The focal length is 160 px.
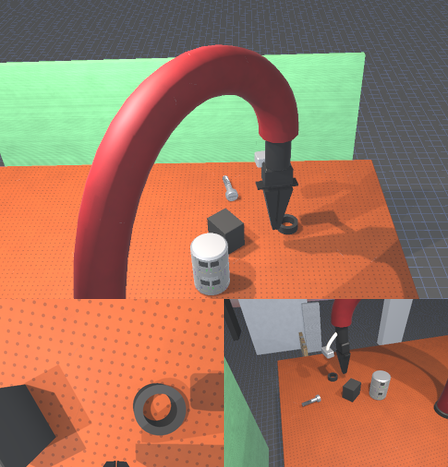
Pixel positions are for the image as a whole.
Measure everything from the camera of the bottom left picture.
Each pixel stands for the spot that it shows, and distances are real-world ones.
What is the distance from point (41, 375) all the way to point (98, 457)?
10.8cm

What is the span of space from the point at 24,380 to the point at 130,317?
13.0 centimetres

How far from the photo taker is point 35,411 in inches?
6.44

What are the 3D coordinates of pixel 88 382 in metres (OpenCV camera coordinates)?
(-0.024, 0.000, 0.166)

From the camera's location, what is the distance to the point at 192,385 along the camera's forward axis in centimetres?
15.8

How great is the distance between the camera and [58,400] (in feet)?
0.558

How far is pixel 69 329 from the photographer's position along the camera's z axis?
0.163 meters

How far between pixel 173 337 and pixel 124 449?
0.130m

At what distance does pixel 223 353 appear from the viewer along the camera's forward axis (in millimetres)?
153

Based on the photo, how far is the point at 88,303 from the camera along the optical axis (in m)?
0.159

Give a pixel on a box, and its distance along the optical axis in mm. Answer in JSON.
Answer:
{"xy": [7, 427], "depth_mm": 123}

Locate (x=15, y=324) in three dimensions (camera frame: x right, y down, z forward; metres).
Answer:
(-0.099, -0.060, 0.167)

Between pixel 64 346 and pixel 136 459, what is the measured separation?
0.144 m

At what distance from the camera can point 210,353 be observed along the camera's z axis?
0.505ft

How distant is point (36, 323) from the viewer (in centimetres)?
16.5
